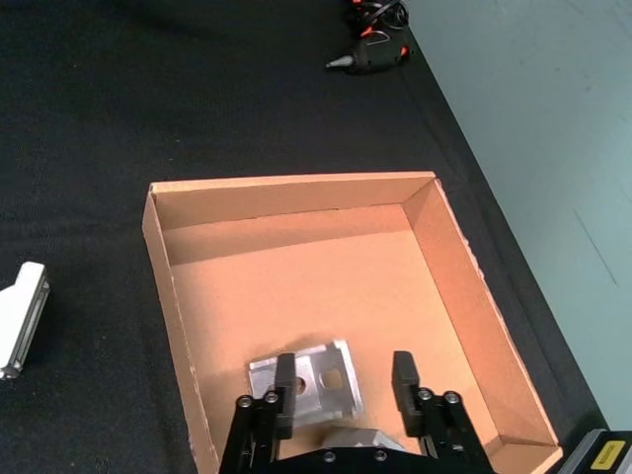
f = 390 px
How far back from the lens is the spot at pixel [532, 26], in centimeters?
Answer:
60.2 cm.
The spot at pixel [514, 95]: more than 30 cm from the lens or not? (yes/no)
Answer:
Yes
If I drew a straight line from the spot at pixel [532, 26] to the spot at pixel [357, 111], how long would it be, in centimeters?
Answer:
45.5 cm
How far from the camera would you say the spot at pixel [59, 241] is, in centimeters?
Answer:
I'd say 18.8 cm.
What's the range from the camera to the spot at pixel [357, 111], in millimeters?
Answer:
The depth is 343 mm.
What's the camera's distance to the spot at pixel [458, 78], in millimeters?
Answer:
Estimated at 721 mm.
